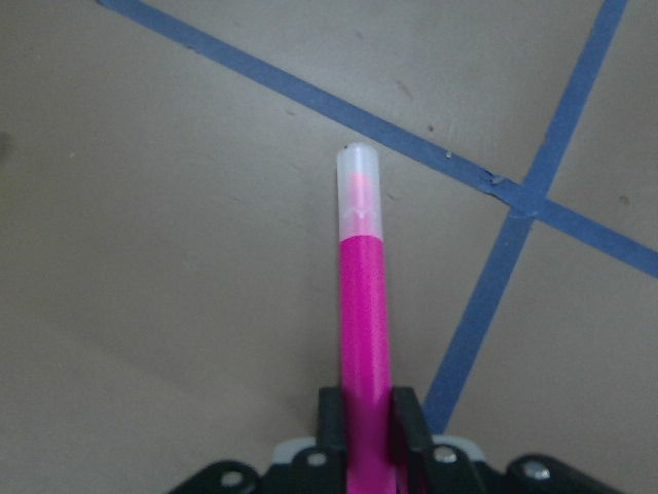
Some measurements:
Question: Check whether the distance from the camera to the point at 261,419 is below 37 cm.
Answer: yes

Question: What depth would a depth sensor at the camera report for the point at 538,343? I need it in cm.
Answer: 16.7 cm

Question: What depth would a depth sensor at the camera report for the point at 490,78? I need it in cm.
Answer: 20.1 cm

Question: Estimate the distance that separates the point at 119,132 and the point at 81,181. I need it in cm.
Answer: 2.4 cm

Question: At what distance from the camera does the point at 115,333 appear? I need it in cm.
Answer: 16.3 cm

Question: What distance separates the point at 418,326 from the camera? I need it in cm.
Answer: 16.7 cm

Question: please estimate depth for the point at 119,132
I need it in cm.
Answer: 18.7 cm

